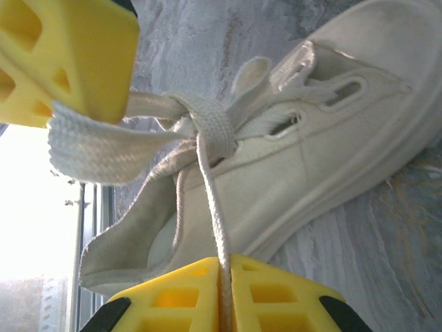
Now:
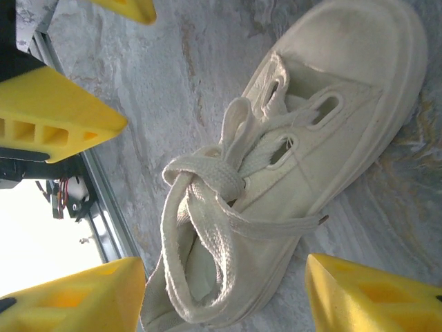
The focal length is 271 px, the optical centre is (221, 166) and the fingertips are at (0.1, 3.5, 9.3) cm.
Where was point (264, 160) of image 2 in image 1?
[264, 128]
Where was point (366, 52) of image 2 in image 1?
[404, 44]
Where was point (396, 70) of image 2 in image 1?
[432, 71]
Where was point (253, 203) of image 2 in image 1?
[238, 168]
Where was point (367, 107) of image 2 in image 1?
[390, 101]
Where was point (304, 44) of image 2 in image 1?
[341, 32]
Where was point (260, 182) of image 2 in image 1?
[252, 148]
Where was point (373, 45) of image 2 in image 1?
[414, 38]
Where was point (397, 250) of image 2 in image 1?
[387, 284]
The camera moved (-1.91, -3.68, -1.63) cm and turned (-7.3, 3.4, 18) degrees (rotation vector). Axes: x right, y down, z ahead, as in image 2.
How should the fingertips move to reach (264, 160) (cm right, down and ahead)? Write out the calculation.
In image 1: (264, 128)
Lens distortion: small
Corrected for the turn = (264, 128) rotated by (7.3, -3.4, -18) degrees = (229, 84)
Parallax in y = 84 − 160 = -76 px
Pixels from centre = 84 − 166 = -82 px
Depth = (focal length × move down − pixels from centre × move ahead) ÷ parallax = (271 × (-3.68) − (-82) × (-1.63)) ÷ (-76) = (-997.28 − 133.66) ÷ (-76) = -1130.94 ÷ (-76) = 14.9 cm
Right of the camera = (x − centre x) × depth ÷ focal length = (264 − 221) × 14.9 ÷ 271 = 2.4 cm
Down from the camera = (y − centre y) × depth ÷ focal length = (160 − 166) × 14.9 ÷ 271 = -0.3 cm
Offset = (right, down, depth) − fingertips = (2.4, -0.3, 14.9) − (0.1, 3.5, 9.3) = (2.3, -3.8, 5.6) cm
Between the fingers? no
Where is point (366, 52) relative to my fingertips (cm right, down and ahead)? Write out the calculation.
In image 1: (404, 44)
Lens distortion: small
Corrected for the turn = (404, 44) rotated by (7.3, -3.4, -18) degrees = (342, -47)
Parallax in y = -47 − 52 = -99 px
Pixels from centre = -47 − 166 = -213 px
Depth = (focal length × move down − pixels from centre × move ahead) ÷ parallax = (271 × (-3.68) − (-213) × (-1.63)) ÷ (-99) = (-997.28 − 347.19) ÷ (-99) = -1344.47 ÷ (-99) = 13.6 cm
Right of the camera = (x − centre x) × depth ÷ focal length = (366 − 221) × 13.6 ÷ 271 = 7.3 cm
Down from the camera = (y − centre y) × depth ÷ focal length = (52 − 166) × 13.6 ÷ 271 = -5.7 cm
Offset = (right, down, depth) − fingertips = (7.3, -5.7, 13.6) − (0.1, 3.5, 9.3) = (7.2, -9.2, 4.3) cm
Between the fingers? no
